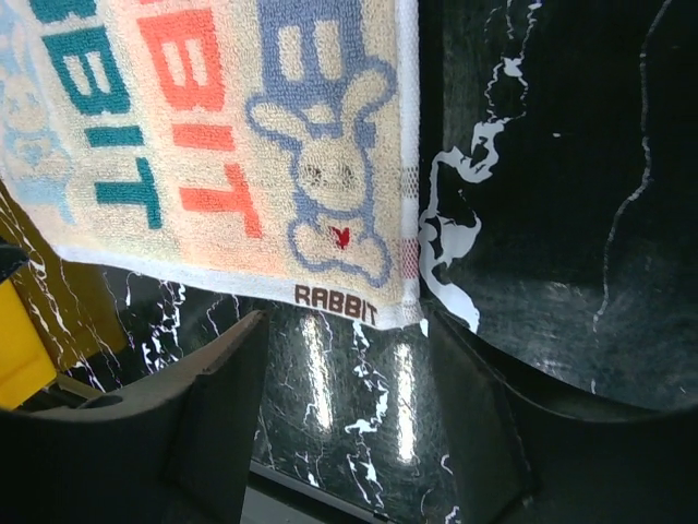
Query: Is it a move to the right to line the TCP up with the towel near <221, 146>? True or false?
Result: False.
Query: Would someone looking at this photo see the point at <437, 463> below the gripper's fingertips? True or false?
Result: True.
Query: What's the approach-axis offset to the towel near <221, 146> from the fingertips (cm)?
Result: 6.9 cm.
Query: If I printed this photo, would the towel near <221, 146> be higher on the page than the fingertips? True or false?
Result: True.
